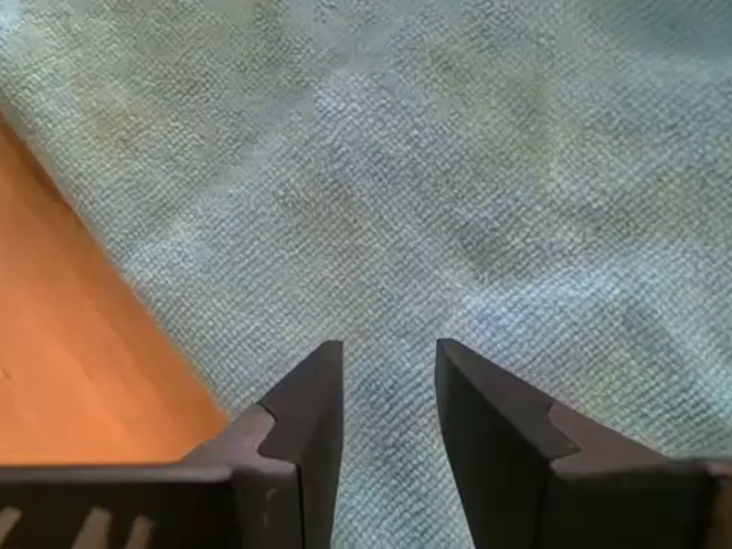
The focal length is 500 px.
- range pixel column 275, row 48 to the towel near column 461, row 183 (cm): 6.6
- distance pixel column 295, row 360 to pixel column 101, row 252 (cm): 7.1
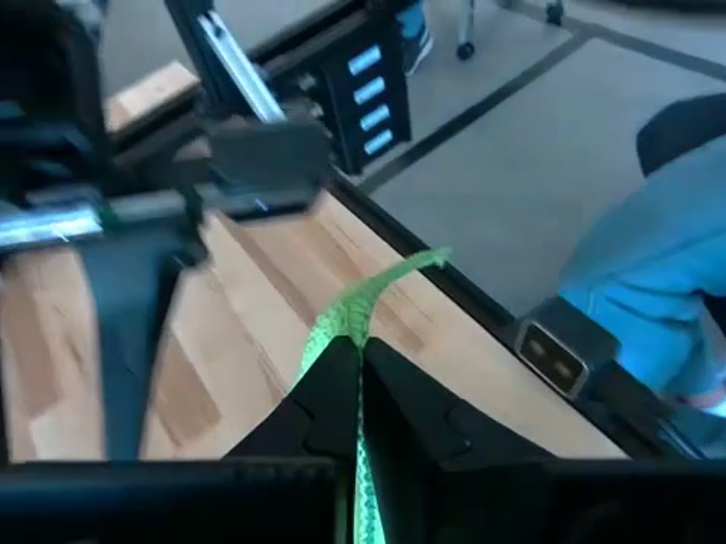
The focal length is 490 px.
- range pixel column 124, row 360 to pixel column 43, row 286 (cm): 39.3
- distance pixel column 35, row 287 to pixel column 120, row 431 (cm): 39.0
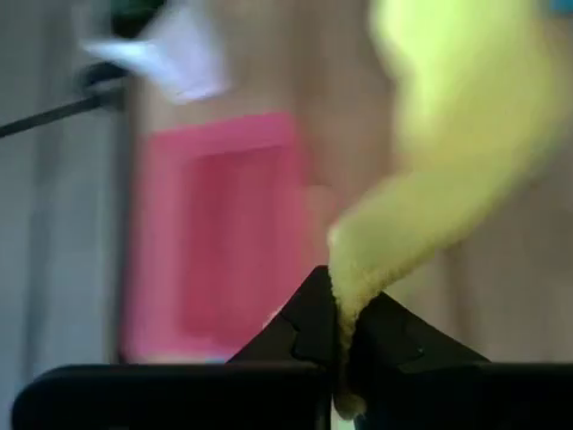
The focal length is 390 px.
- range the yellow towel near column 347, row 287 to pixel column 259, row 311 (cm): 36.6
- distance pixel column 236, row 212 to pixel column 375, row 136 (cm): 18.7
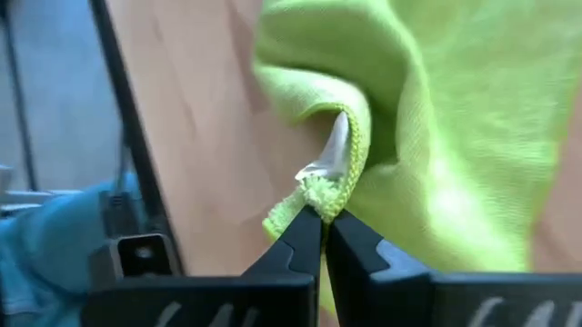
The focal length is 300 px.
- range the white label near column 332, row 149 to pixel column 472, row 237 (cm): 9.0
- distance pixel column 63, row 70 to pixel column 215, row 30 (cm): 177.8
